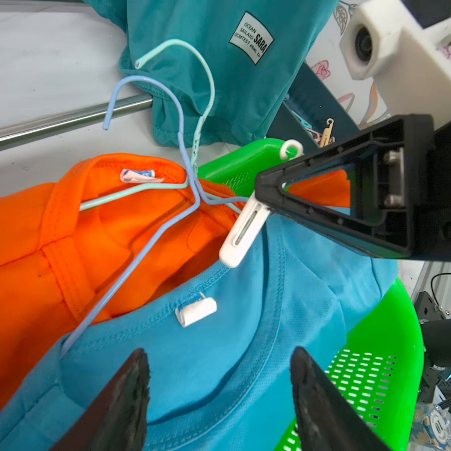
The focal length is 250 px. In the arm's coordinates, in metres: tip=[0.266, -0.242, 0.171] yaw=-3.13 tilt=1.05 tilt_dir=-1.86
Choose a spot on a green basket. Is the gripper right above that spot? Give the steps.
Green basket: pixel (373, 371)
Where the gripper would land: (169, 366)
Error right in the picture ≈ 0.213 m
Error up in the picture ≈ -0.002 m
Picture right, in the arm's axes = (cos(yaw), sin(yaw)) = (cos(-3.13), sin(-3.13)) = (-1.000, -0.012)
Picture up, in the arm's axes = (-sin(yaw), cos(yaw)) = (0.012, -1.000)
Move = error right × picture right + error up × picture up = 0.213 × (-1.000, -0.012) + (-0.002) × (0.012, -1.000) = (-0.213, -0.001) m
New position = tip + move = (0.266, -0.242) + (-0.213, -0.001) = (0.053, -0.243) m
Length of the move = √((-0.213)² + (-0.001)²) = 0.213 m
Lined up (within 0.02 m)? 0.213 ≥ 0.02, so no
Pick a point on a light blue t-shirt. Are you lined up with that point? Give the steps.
Light blue t-shirt: pixel (303, 288)
Where the gripper would land: (169, 366)
Error right in the picture ≈ 0.107 m
Error up in the picture ≈ 0.054 m
Picture right, in the arm's axes = (cos(yaw), sin(yaw)) = (cos(-3.13), sin(-3.13)) = (-1.000, -0.012)
Picture up, in the arm's axes = (-sin(yaw), cos(yaw)) = (0.012, -1.000)
Move = error right × picture right + error up × picture up = 0.107 × (-1.000, -0.012) + 0.054 × (0.012, -1.000) = (-0.106, -0.055) m
New position = tip + move = (0.266, -0.242) + (-0.106, -0.055) = (0.160, -0.297) m
Length of the move = √((-0.106)² + (-0.055)²) = 0.119 m
Lined up (within 0.02 m)? 0.119 ≥ 0.02, so no
